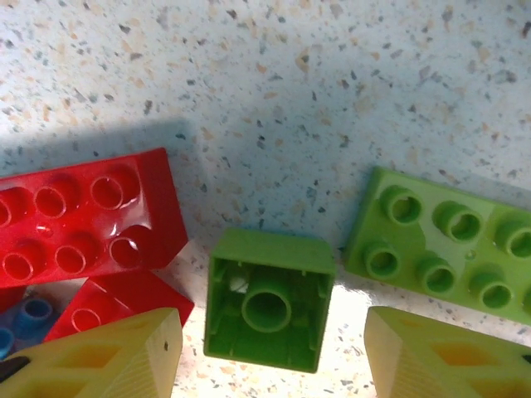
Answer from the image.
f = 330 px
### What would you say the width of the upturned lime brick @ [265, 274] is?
3.1 centimetres

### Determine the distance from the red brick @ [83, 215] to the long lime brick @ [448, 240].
10.0 centimetres

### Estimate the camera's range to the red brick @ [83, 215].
8.8 centimetres

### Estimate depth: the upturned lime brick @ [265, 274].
8.9 centimetres

